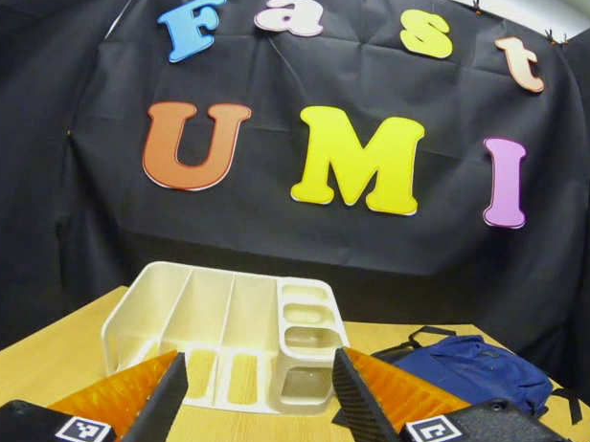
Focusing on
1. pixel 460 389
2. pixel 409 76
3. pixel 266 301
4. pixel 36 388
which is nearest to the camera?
pixel 36 388

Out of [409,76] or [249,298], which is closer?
[249,298]

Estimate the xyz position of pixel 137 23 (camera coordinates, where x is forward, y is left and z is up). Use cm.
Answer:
(78.9, 55.5, 85.8)

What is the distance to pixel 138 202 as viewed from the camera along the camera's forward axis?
30.76 inches

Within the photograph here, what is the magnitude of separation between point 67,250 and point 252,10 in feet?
3.632

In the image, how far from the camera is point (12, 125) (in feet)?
1.744

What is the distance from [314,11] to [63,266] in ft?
4.179

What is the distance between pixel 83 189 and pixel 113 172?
0.131 meters

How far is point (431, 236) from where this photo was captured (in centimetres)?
78.2

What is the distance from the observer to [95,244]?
0.791 metres

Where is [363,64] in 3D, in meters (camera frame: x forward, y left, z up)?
(0.781, -0.217, 0.527)

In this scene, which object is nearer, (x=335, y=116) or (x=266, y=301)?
(x=266, y=301)

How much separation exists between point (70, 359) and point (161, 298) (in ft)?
0.759

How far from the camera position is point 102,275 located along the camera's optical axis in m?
0.800

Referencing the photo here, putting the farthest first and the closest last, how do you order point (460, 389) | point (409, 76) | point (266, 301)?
point (409, 76), point (266, 301), point (460, 389)

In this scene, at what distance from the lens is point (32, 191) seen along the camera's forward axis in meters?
0.644

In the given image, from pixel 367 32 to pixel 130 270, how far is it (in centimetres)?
112.4

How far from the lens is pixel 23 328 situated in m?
0.600

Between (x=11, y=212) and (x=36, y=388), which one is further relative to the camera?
(x=11, y=212)

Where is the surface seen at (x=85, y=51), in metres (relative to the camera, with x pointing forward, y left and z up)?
(0.699, 0.691, 0.685)

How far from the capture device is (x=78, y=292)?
0.791 m

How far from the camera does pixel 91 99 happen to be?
2.467 feet

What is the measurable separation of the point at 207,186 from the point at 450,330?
85.2 centimetres
